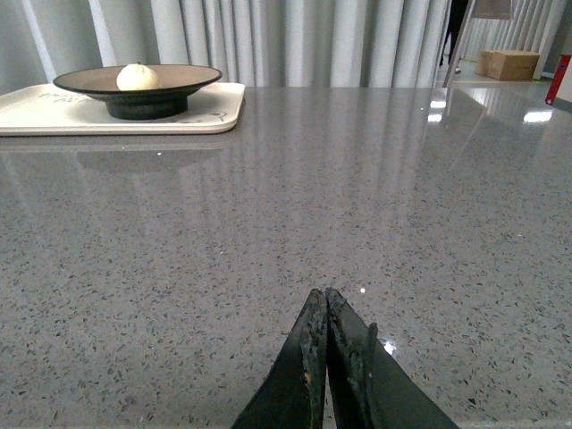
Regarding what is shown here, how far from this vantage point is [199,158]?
37.8 centimetres

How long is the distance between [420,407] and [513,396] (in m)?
0.117

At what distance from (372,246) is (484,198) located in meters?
0.130

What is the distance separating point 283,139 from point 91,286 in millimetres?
287

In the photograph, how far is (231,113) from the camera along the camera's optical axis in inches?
19.78

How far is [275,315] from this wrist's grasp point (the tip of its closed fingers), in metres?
0.088

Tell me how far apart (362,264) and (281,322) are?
0.228 feet

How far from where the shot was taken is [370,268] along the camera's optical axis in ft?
0.711

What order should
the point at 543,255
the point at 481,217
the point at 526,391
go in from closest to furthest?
1. the point at 526,391
2. the point at 543,255
3. the point at 481,217

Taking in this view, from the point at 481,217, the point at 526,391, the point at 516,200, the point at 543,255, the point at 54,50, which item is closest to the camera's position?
the point at 526,391

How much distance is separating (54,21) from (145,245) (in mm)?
658

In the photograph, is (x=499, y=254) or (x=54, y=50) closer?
(x=499, y=254)

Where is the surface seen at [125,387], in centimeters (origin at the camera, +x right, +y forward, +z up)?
(-6.8, 14.9, -7.1)

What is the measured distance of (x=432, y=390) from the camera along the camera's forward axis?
0.147m

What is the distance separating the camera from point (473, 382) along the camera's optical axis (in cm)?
15.0

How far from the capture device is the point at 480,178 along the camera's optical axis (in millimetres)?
334

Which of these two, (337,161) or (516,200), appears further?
(337,161)

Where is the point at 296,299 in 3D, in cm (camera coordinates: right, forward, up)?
(0.5, 19.3, -4.4)

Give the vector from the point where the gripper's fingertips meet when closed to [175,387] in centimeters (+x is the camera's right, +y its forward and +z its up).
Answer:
(-5.4, 4.8, -4.8)

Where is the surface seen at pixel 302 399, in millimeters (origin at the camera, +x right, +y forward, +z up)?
(3, 62, -32)

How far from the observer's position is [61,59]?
2.233ft

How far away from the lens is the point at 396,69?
0.702m

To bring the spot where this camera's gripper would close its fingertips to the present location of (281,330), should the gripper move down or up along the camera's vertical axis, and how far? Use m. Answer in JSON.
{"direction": "down", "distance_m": 0.032}

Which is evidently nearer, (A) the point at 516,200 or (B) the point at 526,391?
(B) the point at 526,391

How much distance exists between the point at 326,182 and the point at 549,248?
6.83 inches

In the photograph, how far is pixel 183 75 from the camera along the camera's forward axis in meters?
0.567

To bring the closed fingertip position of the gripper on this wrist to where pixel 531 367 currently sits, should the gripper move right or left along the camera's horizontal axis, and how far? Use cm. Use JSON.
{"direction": "right", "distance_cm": 10.1}
